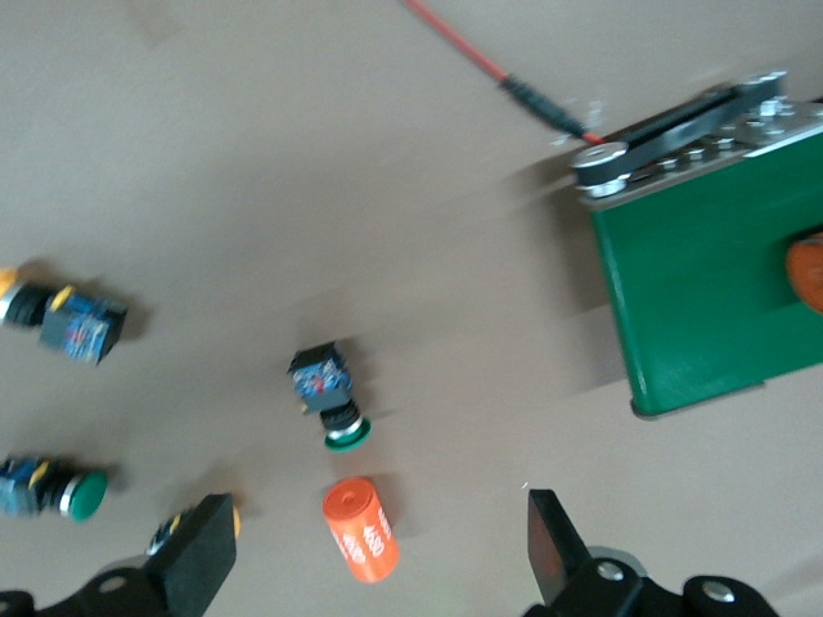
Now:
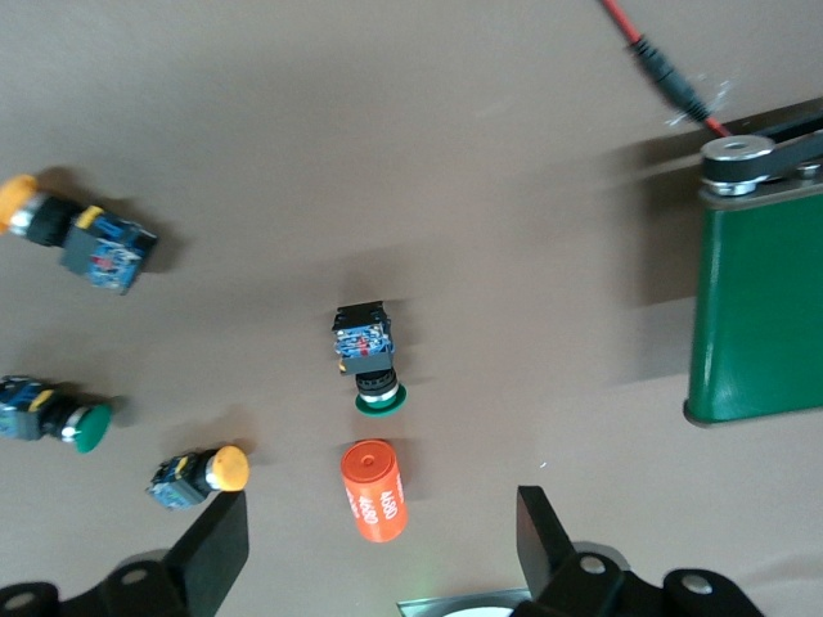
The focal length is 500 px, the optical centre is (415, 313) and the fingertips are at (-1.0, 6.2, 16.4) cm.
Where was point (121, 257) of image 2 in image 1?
[92, 330]
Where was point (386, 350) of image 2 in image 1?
[341, 385]
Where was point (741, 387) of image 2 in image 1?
[675, 376]
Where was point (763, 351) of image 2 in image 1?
[684, 338]
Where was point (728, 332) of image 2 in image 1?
[646, 324]
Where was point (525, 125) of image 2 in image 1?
[426, 165]
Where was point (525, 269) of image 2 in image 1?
[458, 294]
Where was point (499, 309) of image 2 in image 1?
[443, 334]
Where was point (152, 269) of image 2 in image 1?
[124, 338]
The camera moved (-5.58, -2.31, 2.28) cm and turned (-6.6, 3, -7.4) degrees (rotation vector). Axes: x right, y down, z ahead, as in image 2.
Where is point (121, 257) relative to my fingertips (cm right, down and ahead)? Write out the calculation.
In image 1: (92, 330)
Lens distortion: small
With the camera's turn undone = (92, 330) rotated by (6.6, -3, 7.4) degrees = (55, 227)
Shift in x = 55 - 121 = -66 px
Pixels from centre = 55 - 415 = -360 px
Depth = (focal length × move right - pixels from centre × move ahead) / shift = (500 × (-5.58) - (-360) × 2.28) / (-66) = (-2790 - (-820.8)) / (-66) = -1969.2 / (-66) = 29.8 cm
Right of the camera ≈ -17.7 cm
Down from the camera ≈ -3.4 cm
Offset = (right, down, depth) - fingertips = (-17.7, -3.4, 29.8) - (-1.0, 6.2, 16.4) = (-16.7, -9.6, 13.4) cm
Between the fingers? no
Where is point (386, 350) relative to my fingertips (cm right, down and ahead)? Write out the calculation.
In image 1: (341, 385)
Lens distortion: small
With the camera's turn undone = (341, 385) rotated by (6.6, -3, 7.4) degrees = (310, 316)
Shift in x = 310 - 386 = -76 px
Pixels from centre = 310 - 415 = -105 px
Depth = (focal length × move right - pixels from centre × move ahead) / shift = (500 × (-5.58) - (-105) × 2.28) / (-76) = (-2790 - (-239.4)) / (-76) = -2550.6 / (-76) = 33.6 cm
Right of the camera = (x - centre x) × depth / focal length = (386 - 415) × 33.6 / 500 = -1.9 cm
Down from the camera = (y - centre y) × depth / focal length = (350 - 313) × 33.6 / 500 = 2.5 cm
Offset = (right, down, depth) - fingertips = (-1.9, 2.5, 33.6) - (-1.0, 6.2, 16.4) = (-0.9, -3.7, 17.2) cm
Between the fingers? no
